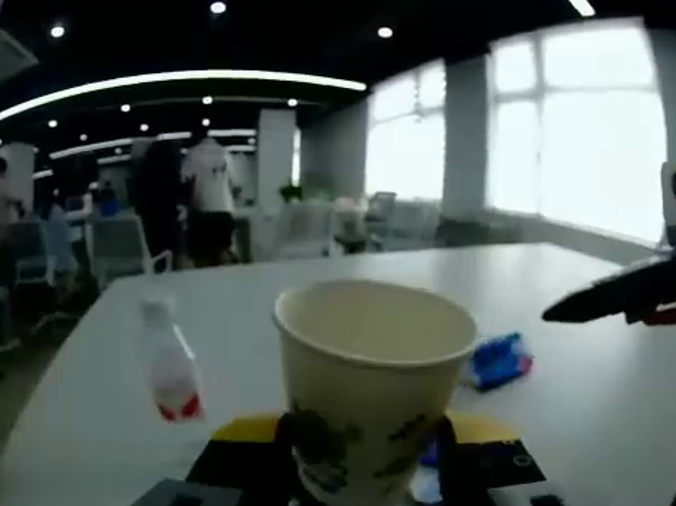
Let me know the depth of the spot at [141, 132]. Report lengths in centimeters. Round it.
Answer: Depth: 518 centimeters.
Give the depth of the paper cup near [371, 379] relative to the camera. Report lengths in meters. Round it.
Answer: Close to 0.07 meters.
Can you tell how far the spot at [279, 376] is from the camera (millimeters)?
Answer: I'd say 416 millimeters.
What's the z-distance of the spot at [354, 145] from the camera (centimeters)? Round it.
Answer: Its depth is about 499 centimeters.
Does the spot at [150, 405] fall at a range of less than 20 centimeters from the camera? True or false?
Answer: false
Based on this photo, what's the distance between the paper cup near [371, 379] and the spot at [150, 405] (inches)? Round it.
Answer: roughly 15 inches
